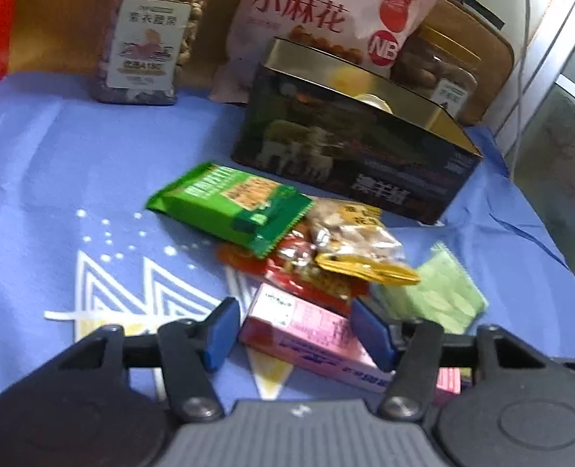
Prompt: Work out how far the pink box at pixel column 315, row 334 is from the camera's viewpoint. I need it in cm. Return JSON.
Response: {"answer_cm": 14.3}

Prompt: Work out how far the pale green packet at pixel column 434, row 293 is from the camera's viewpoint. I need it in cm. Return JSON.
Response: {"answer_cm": 20.4}

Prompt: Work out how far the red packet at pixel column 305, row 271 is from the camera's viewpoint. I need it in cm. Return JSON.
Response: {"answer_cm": 19.0}

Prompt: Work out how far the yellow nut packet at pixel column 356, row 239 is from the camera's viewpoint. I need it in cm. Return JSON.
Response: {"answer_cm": 20.0}

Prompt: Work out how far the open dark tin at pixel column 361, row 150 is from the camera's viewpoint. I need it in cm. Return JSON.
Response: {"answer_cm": 26.0}

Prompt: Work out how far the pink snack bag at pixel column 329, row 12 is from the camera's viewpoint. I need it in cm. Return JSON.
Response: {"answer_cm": 29.8}

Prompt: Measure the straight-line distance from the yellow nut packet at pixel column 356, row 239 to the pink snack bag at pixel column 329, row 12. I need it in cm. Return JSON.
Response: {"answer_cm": 25.2}

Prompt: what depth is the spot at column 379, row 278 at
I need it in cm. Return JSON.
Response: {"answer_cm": 18.4}

